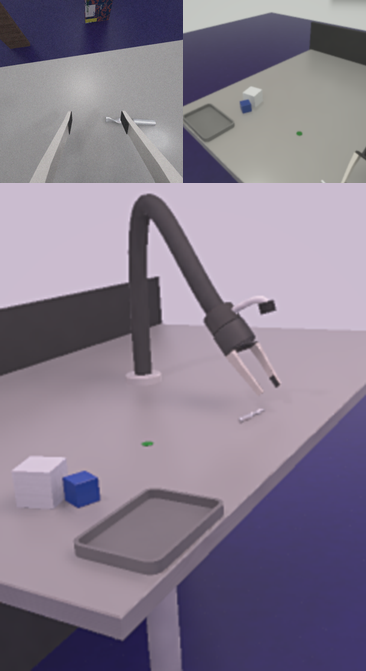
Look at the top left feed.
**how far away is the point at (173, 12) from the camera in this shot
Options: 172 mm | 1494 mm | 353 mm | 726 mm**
1494 mm

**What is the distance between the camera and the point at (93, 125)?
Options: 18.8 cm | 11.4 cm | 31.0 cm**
18.8 cm

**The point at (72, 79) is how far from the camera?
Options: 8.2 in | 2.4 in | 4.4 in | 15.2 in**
8.2 in

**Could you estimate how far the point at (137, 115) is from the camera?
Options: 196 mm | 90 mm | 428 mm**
196 mm

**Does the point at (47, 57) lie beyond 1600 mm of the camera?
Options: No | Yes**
No

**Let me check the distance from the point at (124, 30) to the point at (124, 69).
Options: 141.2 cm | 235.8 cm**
141.2 cm

